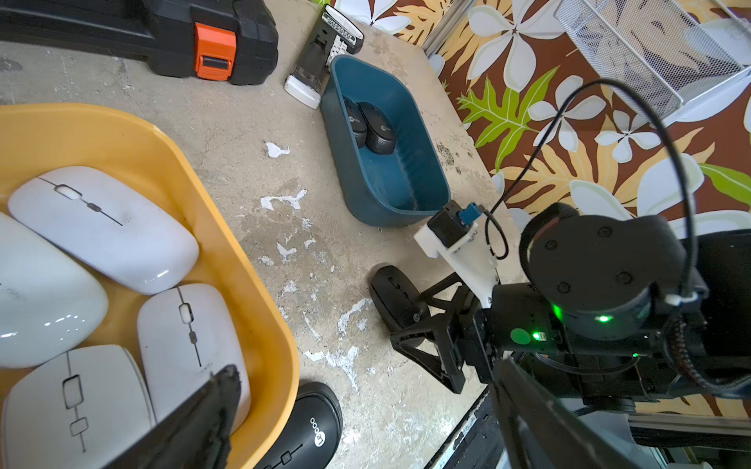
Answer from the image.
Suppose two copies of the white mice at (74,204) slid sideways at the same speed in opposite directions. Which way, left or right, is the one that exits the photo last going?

right

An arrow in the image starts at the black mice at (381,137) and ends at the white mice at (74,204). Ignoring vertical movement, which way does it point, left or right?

left

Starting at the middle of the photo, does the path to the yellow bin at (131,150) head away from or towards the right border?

away from

